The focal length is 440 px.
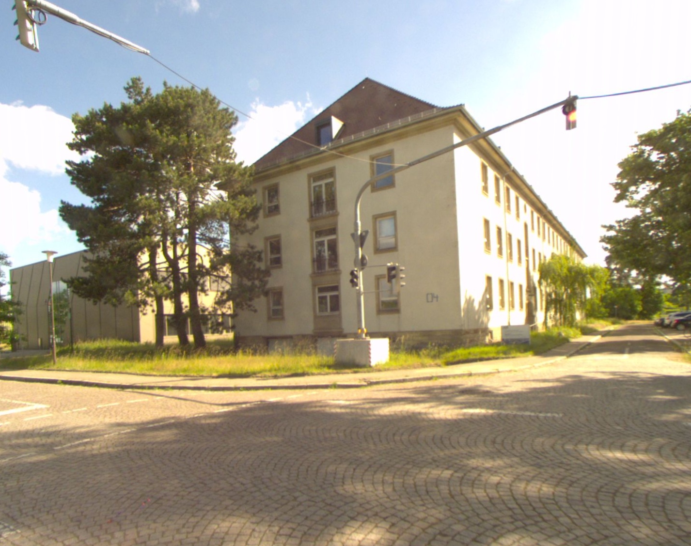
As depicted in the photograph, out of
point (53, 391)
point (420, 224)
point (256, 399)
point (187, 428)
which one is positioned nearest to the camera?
point (187, 428)

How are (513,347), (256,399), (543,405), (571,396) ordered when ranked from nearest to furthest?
(543,405)
(571,396)
(256,399)
(513,347)

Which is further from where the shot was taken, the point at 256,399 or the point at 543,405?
the point at 256,399

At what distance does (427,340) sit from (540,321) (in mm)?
21174

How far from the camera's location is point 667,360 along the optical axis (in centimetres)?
1538

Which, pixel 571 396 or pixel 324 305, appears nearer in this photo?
pixel 571 396

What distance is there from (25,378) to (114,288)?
7099 mm

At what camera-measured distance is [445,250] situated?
2335 centimetres

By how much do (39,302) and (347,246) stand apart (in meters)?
41.9

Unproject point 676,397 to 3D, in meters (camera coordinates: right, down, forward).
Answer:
(6.44, 2.43, 8.51)

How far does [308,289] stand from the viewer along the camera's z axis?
2812 cm

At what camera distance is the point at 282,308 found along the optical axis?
96.5ft

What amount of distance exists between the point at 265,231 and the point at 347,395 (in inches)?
808

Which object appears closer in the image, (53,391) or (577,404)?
(577,404)

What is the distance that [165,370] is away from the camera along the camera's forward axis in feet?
51.1

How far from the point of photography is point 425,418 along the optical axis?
737 cm

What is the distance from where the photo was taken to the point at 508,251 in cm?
3107

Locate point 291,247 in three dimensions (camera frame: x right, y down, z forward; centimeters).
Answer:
(-355, -154, 2911)

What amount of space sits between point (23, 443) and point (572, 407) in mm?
9389

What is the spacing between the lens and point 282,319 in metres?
29.2

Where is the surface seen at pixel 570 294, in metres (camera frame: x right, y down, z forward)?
(18.62, 1.93, 37.13)

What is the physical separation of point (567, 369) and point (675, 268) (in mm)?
16460

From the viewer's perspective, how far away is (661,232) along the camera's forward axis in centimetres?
2551
